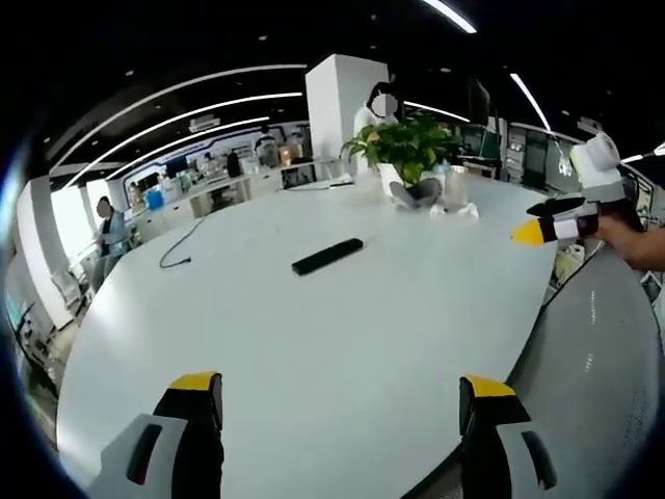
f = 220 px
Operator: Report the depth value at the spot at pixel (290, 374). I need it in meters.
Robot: Depth: 0.217m.
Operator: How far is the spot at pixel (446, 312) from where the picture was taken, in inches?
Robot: Looks like 10.7in.
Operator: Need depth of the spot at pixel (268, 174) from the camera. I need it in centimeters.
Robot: It's 246.5cm away.
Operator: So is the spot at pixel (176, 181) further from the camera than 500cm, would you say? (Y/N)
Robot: N
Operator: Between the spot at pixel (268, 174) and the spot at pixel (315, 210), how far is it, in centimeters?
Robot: The distance is about 219.4cm.
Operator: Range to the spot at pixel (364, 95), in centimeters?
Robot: Depth: 253.8cm.
